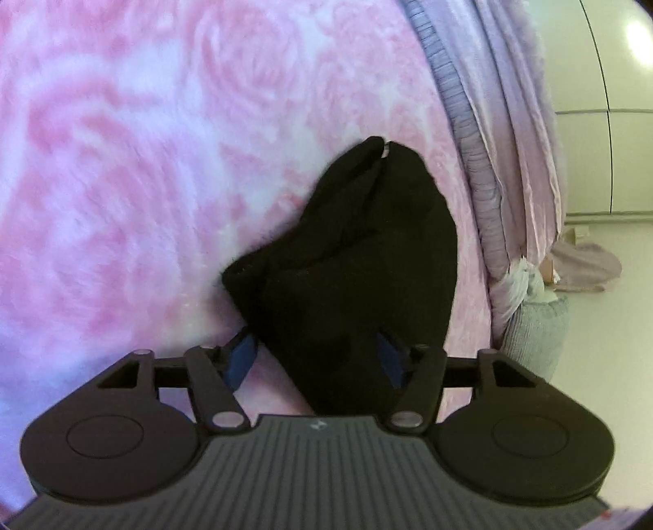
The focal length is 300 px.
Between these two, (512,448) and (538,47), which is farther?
(538,47)

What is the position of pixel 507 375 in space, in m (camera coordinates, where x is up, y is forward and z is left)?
(-0.035, 0.079, -0.059)

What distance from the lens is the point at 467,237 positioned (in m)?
0.61

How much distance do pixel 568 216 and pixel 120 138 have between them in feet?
8.30

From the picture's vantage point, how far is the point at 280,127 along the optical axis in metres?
0.18

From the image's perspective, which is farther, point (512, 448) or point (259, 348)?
point (259, 348)

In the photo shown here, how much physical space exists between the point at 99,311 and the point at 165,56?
126mm

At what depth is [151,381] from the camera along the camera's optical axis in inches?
2.92

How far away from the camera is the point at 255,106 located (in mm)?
166

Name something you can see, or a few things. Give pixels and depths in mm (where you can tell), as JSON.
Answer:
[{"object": "pink rose-patterned blanket", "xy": [123, 163], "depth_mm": 105}, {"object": "black sock", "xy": [359, 261]}, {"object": "lilac garment", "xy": [584, 265]}, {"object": "grey cushion", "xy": [535, 330], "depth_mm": 873}]

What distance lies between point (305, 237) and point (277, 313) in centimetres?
4.8

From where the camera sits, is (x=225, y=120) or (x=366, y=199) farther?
(x=366, y=199)

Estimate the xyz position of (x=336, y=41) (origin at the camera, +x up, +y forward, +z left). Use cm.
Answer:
(22.2, 24.3, -1.7)

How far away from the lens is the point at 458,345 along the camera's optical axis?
0.57 m

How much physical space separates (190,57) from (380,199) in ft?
0.55

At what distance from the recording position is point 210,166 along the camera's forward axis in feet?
0.47

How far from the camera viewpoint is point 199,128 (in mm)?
135

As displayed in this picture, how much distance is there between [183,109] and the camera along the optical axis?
0.414 ft
